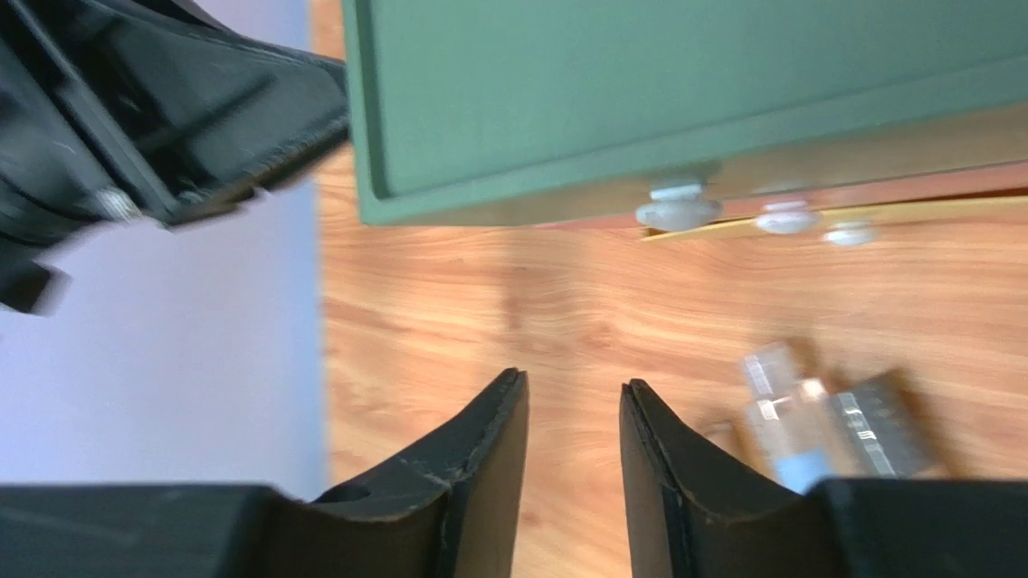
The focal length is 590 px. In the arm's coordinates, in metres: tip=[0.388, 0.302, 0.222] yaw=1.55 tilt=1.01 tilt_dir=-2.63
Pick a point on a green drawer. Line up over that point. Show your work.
Green drawer: at (540, 107)
Where the gripper would land: (820, 336)
Gap right in the picture: about 0.007 m (measured in the arm's xy plane; from this camera angle, the point appears left of the landing spot)
Gap up in the picture: about 0.066 m
Picture right, in the arm's axes = (cos(yaw), sin(yaw)) = (cos(1.55), sin(1.55)) = (0.021, 1.000)
Picture up, in the arm's axes = (-sin(yaw), cos(yaw)) = (-1.000, 0.021)
Move = gap right * picture right + gap up * picture up = 0.007 * (0.021, 1.000) + 0.066 * (-1.000, 0.021) = (-0.066, 0.008) m
New position = tip + move = (0.388, 0.302) + (-0.066, 0.008) = (0.322, 0.310) m
Length of the move = sqrt((-0.066)^2 + 0.008^2) = 0.066 m
Lined up to begin with (within 0.02 m)? 0.066 >= 0.02, so no
